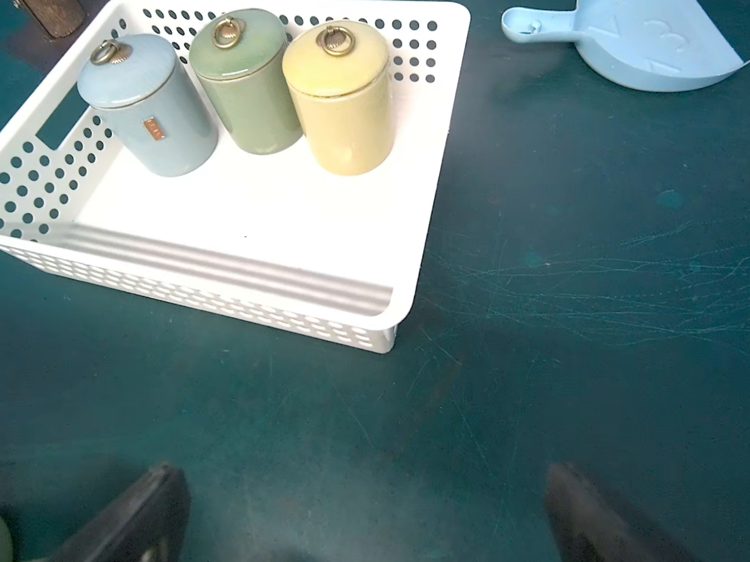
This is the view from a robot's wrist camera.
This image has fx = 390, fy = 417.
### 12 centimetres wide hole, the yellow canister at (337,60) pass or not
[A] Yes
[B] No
A

